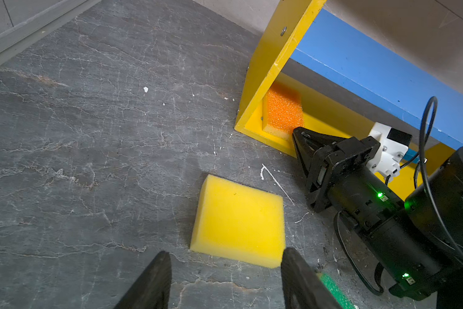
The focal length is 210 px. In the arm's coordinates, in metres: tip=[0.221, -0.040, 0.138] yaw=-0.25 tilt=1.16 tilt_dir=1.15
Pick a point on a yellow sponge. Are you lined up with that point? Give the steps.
Yellow sponge: at (239, 220)
Where the gripper would land if it went straight down: (173, 294)
Error right in the image ~ 0.057 m
Error up in the image ~ 0.060 m
Image right, in the arm's axes = (cos(yaw), sin(yaw)) = (cos(-0.25), sin(-0.25)) = (0.969, -0.247)
Image up, in the arm's axes = (-sin(yaw), cos(yaw)) = (0.247, 0.969)
Move = error right * image right + error up * image up = 0.057 * (0.969, -0.247) + 0.060 * (0.247, 0.969) = (0.070, 0.044) m
Goal = tip + move = (0.221, -0.040) + (0.070, 0.044) = (0.291, 0.004) m
Distance to move = sqrt(0.070**2 + 0.044**2) = 0.083 m
Lined up (within 0.02 m)? 0.083 >= 0.02, so no
